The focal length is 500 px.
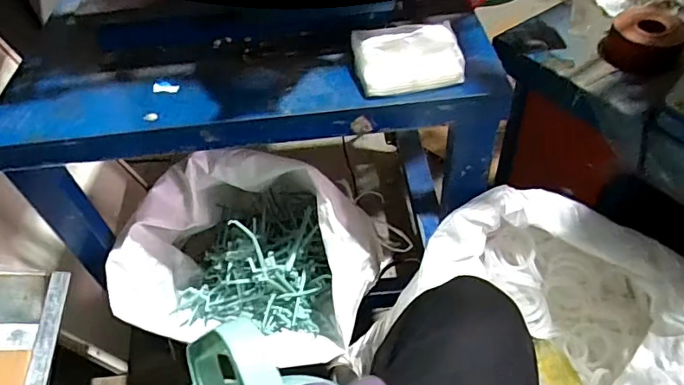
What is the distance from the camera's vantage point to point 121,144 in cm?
60.7

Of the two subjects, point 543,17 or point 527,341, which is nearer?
point 527,341

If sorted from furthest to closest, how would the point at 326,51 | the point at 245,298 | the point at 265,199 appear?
1. the point at 265,199
2. the point at 245,298
3. the point at 326,51

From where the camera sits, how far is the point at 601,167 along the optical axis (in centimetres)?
75.7

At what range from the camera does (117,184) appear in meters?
1.31

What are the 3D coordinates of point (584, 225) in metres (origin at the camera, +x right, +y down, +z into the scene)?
(0.337, 0.045, 0.691)

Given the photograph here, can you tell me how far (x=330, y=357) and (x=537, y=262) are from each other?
0.35 m

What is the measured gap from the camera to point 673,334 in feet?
1.92

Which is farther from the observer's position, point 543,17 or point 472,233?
point 543,17

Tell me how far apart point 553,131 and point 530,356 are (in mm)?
485

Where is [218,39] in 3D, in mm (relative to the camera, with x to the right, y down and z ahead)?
(-165, -204, 667)

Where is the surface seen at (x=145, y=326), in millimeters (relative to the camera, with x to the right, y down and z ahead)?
(-292, 198, 740)

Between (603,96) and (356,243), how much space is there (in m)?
0.41

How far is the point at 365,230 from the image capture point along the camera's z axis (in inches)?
33.78

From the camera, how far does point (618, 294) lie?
2.361 ft

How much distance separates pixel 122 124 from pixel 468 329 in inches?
17.83

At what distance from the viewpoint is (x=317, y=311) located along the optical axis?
84.3 centimetres

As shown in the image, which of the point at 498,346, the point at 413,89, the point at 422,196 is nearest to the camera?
the point at 498,346

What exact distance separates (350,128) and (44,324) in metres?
0.54

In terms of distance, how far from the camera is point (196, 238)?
1.02 m

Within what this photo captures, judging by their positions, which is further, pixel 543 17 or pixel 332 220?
pixel 543 17

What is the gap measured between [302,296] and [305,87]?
36.3 centimetres

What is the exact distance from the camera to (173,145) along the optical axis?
2.008 ft
